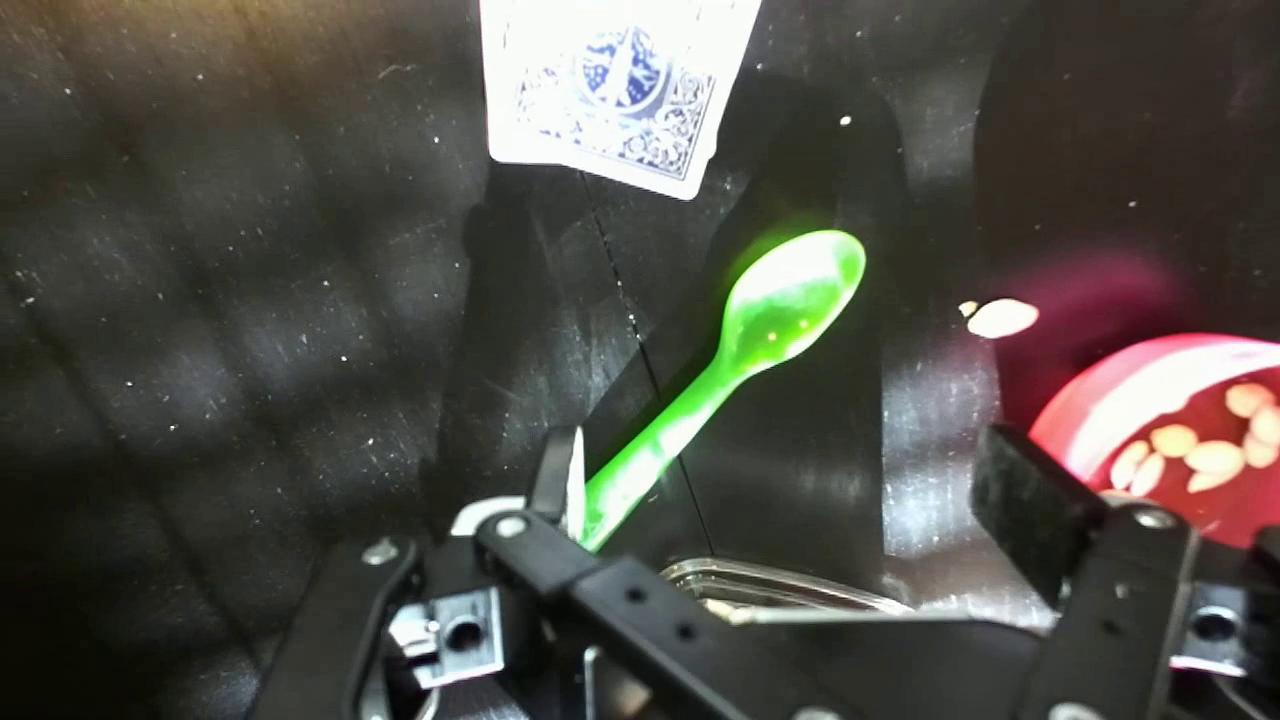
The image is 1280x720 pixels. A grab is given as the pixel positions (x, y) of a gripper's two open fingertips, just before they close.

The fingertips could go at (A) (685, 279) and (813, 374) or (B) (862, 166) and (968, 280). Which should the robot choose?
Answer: A

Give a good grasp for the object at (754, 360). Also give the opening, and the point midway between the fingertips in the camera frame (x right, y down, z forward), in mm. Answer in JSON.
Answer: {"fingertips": [[657, 325], [799, 393]], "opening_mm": 55, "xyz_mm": [28, -2, 244]}

